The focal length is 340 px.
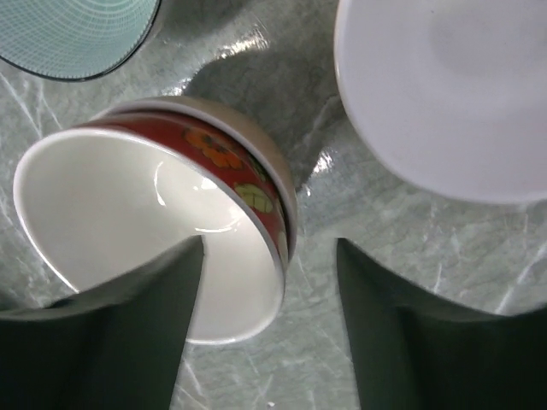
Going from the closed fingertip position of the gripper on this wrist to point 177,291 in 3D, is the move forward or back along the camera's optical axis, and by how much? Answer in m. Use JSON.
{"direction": "back", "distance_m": 0.034}

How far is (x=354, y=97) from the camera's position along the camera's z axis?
0.12m

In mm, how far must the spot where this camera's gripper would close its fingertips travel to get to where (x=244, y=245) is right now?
33

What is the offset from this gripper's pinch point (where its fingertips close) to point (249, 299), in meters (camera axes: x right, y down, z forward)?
(-0.009, 0.027, 0.009)

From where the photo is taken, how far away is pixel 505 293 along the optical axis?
21.5 centimetres

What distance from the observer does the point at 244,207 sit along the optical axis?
10.8 centimetres

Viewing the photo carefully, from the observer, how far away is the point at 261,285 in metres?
0.15

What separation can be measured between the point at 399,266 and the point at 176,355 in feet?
0.52

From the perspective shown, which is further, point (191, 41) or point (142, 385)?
point (191, 41)

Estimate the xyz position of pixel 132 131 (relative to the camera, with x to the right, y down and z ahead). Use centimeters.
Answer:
(-4.5, -2.2, 10.3)

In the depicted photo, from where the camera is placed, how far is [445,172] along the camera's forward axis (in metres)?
0.13

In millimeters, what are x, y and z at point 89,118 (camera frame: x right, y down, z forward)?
(-122, -55, 214)

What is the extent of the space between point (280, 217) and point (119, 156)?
0.08m

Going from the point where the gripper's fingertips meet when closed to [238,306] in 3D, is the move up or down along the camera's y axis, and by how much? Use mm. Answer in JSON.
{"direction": "down", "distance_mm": 32}

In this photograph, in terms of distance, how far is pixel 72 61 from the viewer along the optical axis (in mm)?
140

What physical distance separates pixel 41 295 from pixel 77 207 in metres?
0.25

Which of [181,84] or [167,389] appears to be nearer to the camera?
[167,389]

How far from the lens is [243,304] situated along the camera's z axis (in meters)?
0.16

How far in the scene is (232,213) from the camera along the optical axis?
18.4cm

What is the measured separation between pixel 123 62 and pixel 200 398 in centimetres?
37.3

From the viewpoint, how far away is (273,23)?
16.3 cm

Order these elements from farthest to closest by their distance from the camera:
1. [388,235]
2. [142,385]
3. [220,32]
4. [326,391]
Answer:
[326,391]
[388,235]
[220,32]
[142,385]

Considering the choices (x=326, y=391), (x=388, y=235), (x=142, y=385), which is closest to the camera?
(x=142, y=385)

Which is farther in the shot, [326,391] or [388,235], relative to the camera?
[326,391]

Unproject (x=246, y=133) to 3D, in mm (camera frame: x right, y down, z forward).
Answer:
(-14, -28, 137)

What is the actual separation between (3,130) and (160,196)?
0.487 ft

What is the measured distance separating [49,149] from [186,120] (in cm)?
4.9
